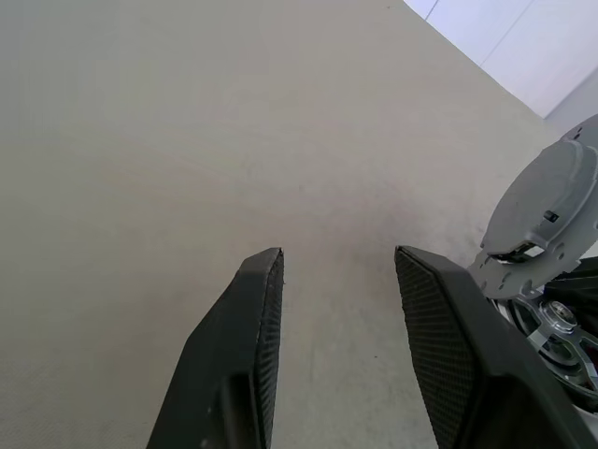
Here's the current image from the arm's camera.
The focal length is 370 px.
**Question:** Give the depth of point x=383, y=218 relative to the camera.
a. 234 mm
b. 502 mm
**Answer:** a

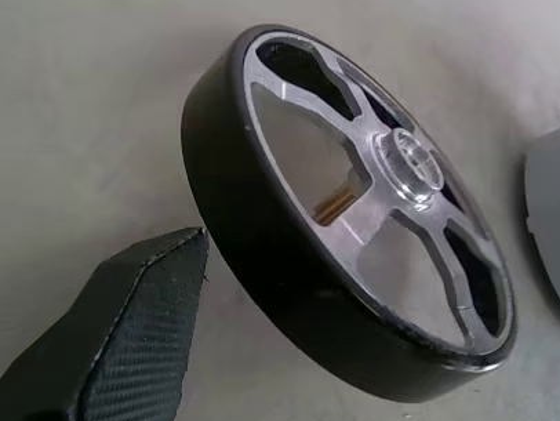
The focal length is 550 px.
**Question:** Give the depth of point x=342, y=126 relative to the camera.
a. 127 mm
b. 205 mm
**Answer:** a

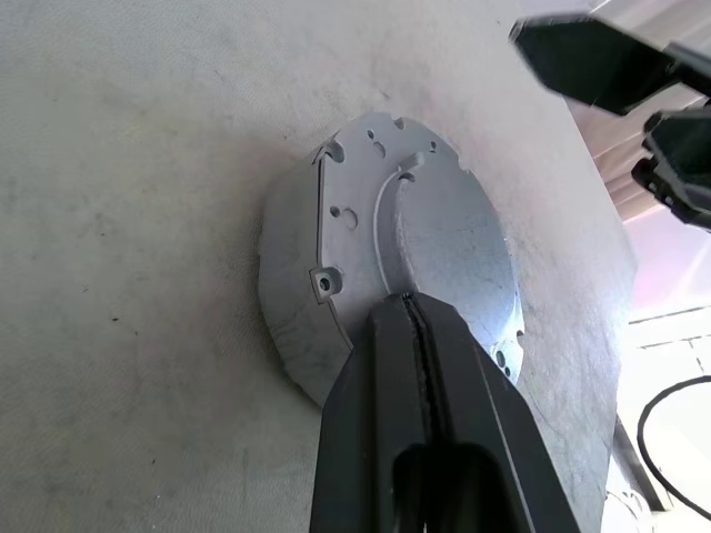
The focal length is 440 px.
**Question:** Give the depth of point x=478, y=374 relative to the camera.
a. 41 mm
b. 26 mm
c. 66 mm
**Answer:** c

